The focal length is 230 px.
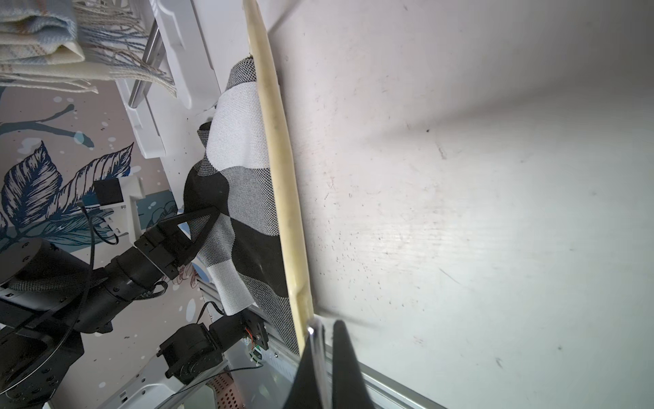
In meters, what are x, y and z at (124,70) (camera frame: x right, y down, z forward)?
(-0.319, -0.193, 0.359)

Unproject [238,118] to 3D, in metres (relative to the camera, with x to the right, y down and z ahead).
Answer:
(-0.093, -0.082, 0.240)

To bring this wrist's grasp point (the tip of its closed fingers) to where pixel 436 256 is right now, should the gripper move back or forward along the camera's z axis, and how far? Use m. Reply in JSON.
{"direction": "forward", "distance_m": 0.088}

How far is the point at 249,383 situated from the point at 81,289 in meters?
0.545

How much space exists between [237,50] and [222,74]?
49 millimetres

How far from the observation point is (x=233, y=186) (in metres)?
0.302

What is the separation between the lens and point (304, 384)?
0.064m

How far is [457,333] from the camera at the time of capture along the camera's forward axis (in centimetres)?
19.0

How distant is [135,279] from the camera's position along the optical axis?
0.955 feet

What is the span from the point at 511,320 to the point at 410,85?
17.0cm

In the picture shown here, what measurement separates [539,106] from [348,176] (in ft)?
0.444

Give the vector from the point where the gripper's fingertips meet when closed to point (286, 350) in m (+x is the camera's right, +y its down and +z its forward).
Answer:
(-0.078, 0.207, 0.332)

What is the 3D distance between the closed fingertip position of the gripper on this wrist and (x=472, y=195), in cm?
12.6

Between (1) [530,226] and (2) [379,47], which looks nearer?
(1) [530,226]

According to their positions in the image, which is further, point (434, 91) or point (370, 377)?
point (370, 377)

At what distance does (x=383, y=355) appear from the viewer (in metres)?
0.256

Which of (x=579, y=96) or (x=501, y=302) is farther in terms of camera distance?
(x=501, y=302)

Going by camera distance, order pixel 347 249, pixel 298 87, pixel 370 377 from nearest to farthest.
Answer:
1. pixel 298 87
2. pixel 347 249
3. pixel 370 377

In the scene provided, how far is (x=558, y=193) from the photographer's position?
0.127m

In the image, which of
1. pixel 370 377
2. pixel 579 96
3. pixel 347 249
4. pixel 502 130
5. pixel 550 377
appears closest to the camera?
pixel 579 96

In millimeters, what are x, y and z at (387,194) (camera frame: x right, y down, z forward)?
(51, -6, 196)

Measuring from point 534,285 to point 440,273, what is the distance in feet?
0.185

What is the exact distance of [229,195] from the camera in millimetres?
319

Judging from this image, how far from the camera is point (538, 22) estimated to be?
114mm

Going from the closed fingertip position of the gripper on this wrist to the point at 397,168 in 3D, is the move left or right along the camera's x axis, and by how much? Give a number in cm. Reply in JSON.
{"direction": "right", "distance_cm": 5.5}

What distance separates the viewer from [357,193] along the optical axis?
0.216 m

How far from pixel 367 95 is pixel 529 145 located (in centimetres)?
11.0
